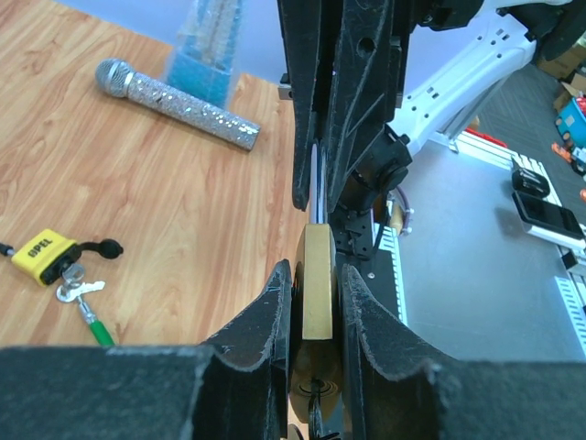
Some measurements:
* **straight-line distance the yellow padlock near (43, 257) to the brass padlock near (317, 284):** 36 cm.
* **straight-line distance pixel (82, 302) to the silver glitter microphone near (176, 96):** 31 cm.
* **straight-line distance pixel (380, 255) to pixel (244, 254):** 20 cm.
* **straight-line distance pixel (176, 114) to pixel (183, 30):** 12 cm.
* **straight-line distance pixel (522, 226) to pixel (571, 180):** 270 cm.
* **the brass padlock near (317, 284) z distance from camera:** 12 cm.
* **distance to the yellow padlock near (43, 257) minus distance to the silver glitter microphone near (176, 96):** -18 cm.
